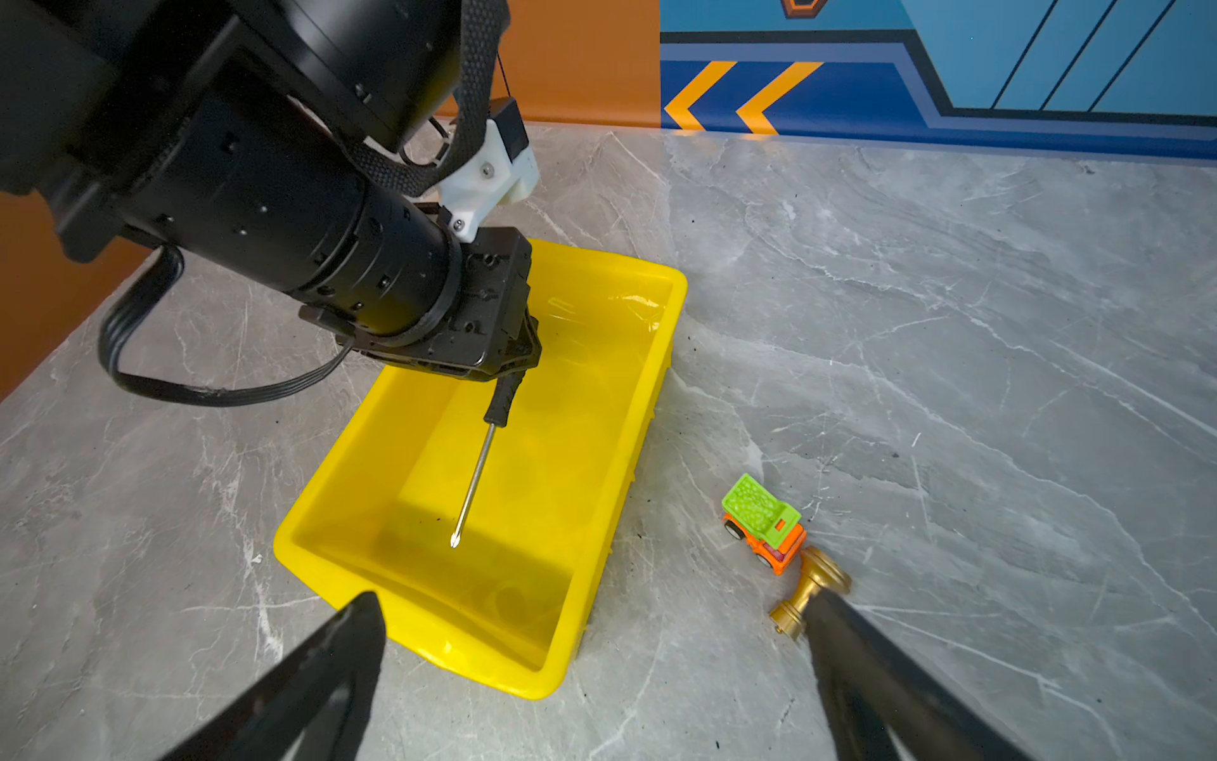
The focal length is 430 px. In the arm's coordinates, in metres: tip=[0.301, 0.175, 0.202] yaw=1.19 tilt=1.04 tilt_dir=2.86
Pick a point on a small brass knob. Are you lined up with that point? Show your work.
Small brass knob: pixel (821, 574)
Going straight down, the gripper lands at: (650, 647)
Gap right in the image ≈ 0.097 m
Gap up in the image ≈ 0.032 m
Image right, in the arm's axes = (cos(yaw), sin(yaw)) = (cos(1.19), sin(1.19)) = (0.372, 0.928)
Image up, in the arm's axes = (-sin(yaw), cos(yaw)) = (-0.928, 0.372)
Move = gap right × image right + gap up × image up = 0.097 × (0.372, 0.928) + 0.032 × (-0.928, 0.372) = (0.006, 0.102) m
Goal = tip + move = (0.301, 0.175) + (0.006, 0.102) = (0.307, 0.277) m
Distance to move = √(0.006² + 0.102²) = 0.102 m
Lined up (within 0.02 m)? 0.102 ≥ 0.02, so no
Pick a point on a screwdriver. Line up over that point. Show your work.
Screwdriver: pixel (504, 408)
Going straight down, the gripper lands at: (650, 647)
Gap right in the image ≈ -0.084 m
Gap up in the image ≈ 0.124 m
Image right, in the arm's axes = (cos(yaw), sin(yaw)) = (cos(1.19), sin(1.19)) = (0.372, 0.928)
Image up, in the arm's axes = (-sin(yaw), cos(yaw)) = (-0.928, 0.372)
Move = gap right × image right + gap up × image up = -0.084 × (0.372, 0.928) + 0.124 × (-0.928, 0.372) = (-0.146, -0.032) m
Goal = tip + move = (0.301, 0.175) + (-0.146, -0.032) = (0.155, 0.143) m
Distance to move = √((-0.146)² + (-0.032)²) = 0.149 m
Lined up before moving (within 0.02 m)? 0.149 ≥ 0.02, so no
